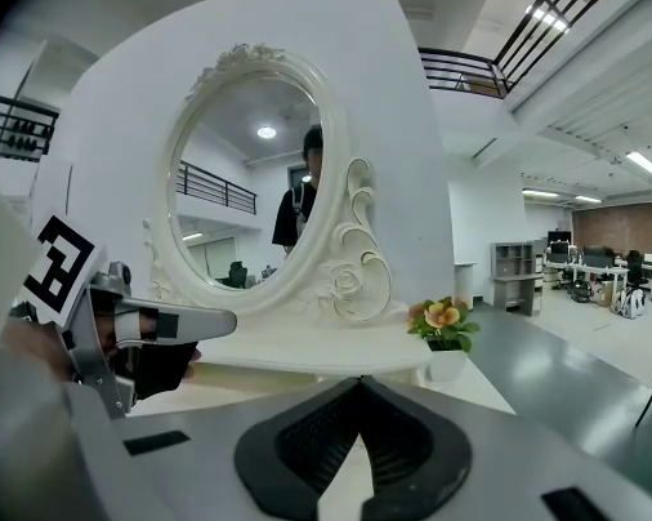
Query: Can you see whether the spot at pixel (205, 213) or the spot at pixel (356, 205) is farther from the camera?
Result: the spot at pixel (205, 213)
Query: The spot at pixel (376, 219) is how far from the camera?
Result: 369 mm
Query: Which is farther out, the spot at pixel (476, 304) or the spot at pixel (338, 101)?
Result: the spot at pixel (476, 304)
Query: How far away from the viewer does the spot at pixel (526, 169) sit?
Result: 2425 mm
